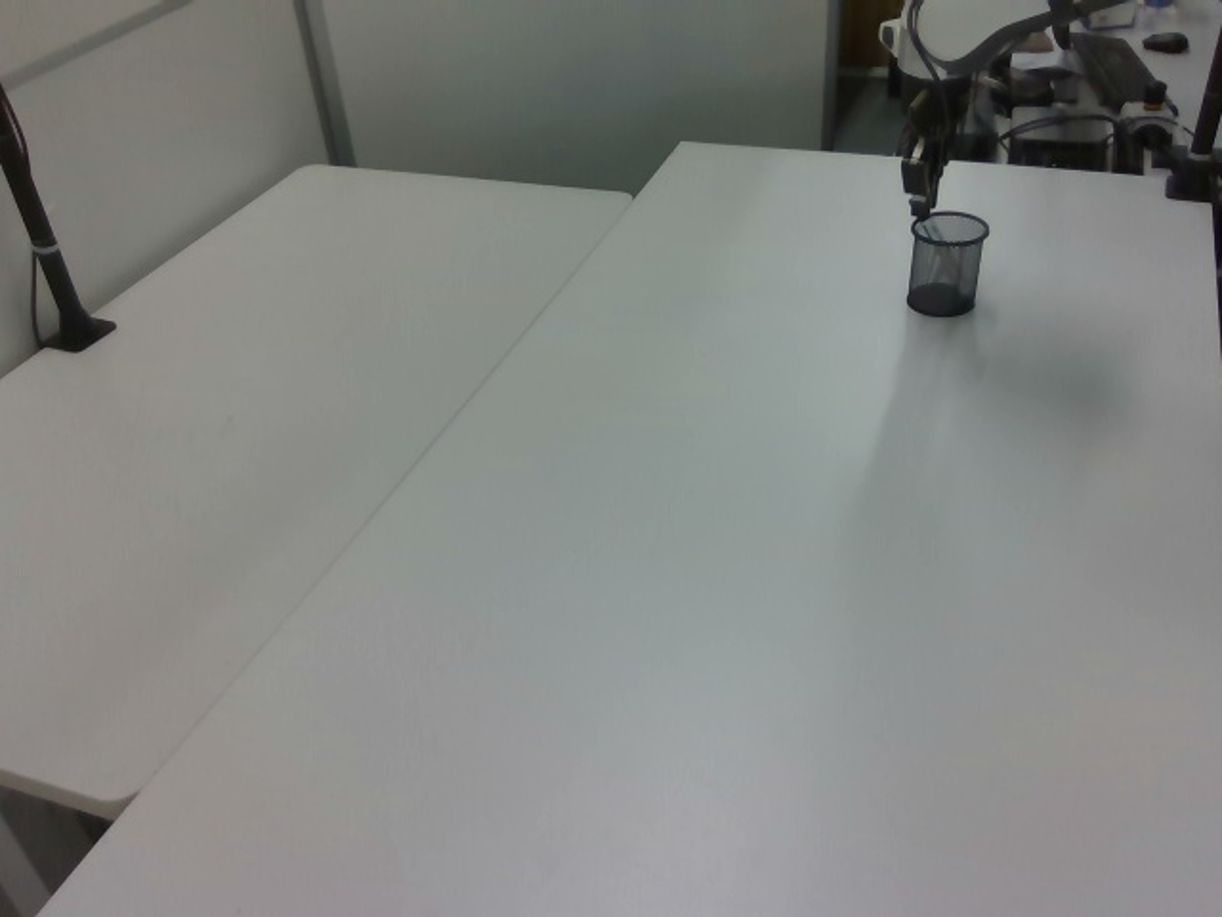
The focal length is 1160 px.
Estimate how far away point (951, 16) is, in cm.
109.0
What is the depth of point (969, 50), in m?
1.101
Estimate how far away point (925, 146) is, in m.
1.310
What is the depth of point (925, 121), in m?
1.292
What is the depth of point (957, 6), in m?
1.084
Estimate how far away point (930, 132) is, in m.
1.301
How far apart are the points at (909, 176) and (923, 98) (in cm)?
8.8
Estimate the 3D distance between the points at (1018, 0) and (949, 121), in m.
0.245
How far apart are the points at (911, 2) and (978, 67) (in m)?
0.150
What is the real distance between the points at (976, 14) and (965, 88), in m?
0.205
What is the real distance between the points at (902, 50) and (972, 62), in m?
0.164
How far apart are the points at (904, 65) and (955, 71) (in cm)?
14.0
